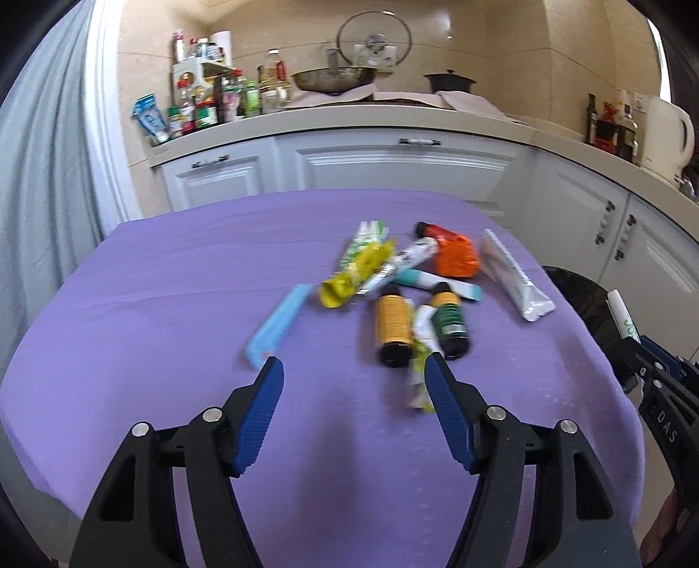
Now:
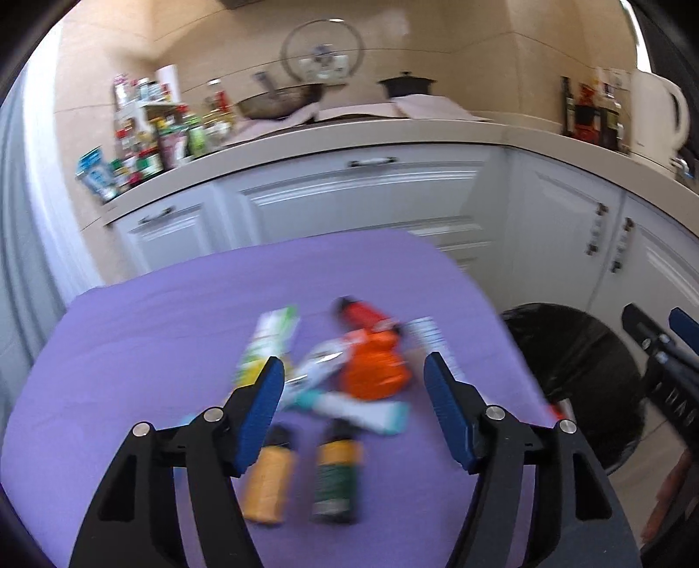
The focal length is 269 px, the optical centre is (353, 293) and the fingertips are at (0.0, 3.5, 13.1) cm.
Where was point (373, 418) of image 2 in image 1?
[460, 289]
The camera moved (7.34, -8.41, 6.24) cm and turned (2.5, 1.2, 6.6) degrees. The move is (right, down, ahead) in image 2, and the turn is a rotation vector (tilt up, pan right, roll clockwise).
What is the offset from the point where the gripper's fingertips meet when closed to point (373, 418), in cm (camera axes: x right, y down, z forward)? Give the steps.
Same point in image 1: (460, 289)
Lens distortion: too large to triangulate
Estimated depth ≈ 16.4 cm
Right of the camera ≈ 1.3 cm
Down from the camera ≈ 8.2 cm
Offset = (right, down, depth) - fingertips = (1.3, 8.2, 16.4) - (0.0, 3.5, 13.1) = (1.3, 4.7, 3.3) cm
If I closed now, would that point be between the fingertips? no
